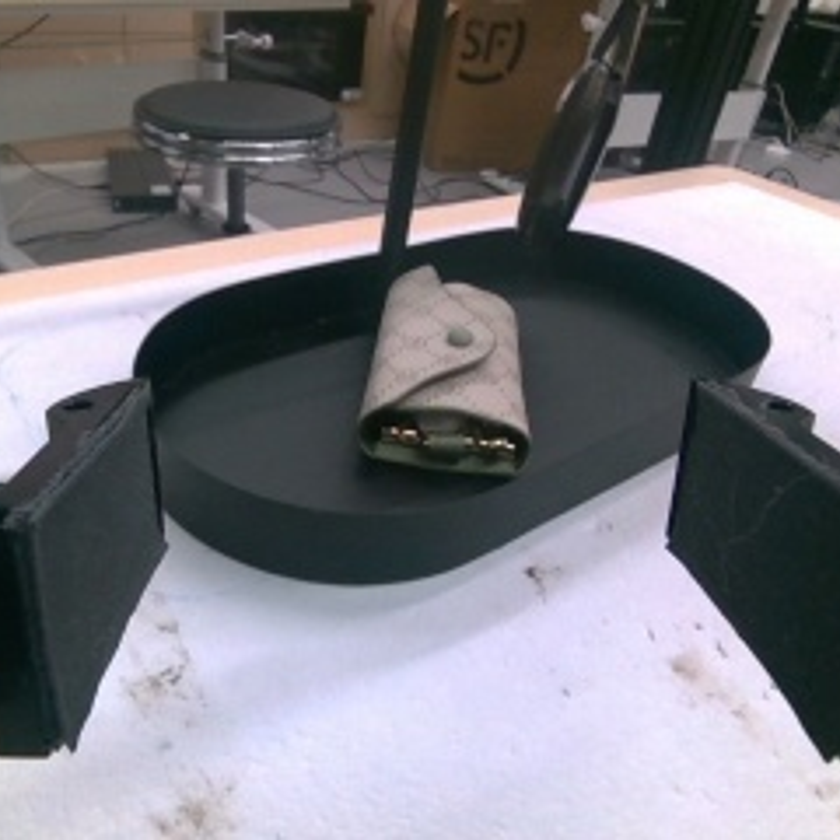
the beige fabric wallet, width Somewhere near 55 mm.
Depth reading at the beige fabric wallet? Depth: 275 mm.
